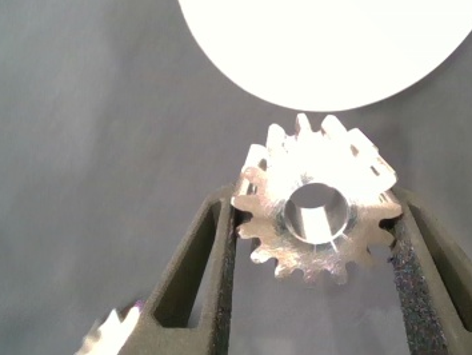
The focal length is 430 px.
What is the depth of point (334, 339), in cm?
22.1
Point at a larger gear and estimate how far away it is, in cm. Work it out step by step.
Pixel: (318, 179)
Edges: (295, 270), (343, 125)
Apparent size = √((343 − 295)² + (270 − 125)²) = 153 px
True size ≈ 3.9 cm
Depth = focal length × true size ÷ apparent size = 430 × 3.9 ÷ 153 = 11.0 cm
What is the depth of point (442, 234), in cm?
9.9
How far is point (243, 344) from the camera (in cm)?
22.6
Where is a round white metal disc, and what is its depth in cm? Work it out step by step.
Pixel: (323, 51)
Edges: (198, 42), (460, 42)
Apparent size = 460 − 198 = 262 px
True size ≈ 11.5 cm
Depth = focal length × true size ÷ apparent size = 430 × 11.5 ÷ 262 = 18.9 cm
